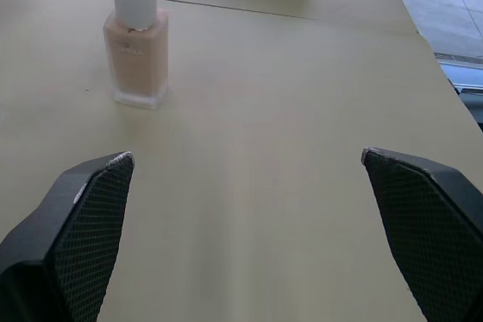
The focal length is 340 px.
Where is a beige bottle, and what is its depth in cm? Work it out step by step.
Location: (136, 28)
Edge pixels: (106, 20), (167, 20)
Size in the image = 167 - 106 = 61 px
Actual size: about 3.7 cm
Depth = focal length * actual size / size in the image = 340 * 3.7 / 61 = 20.6 cm
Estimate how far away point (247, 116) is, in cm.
24.0
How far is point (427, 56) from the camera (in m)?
0.318
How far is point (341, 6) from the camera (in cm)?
35.2
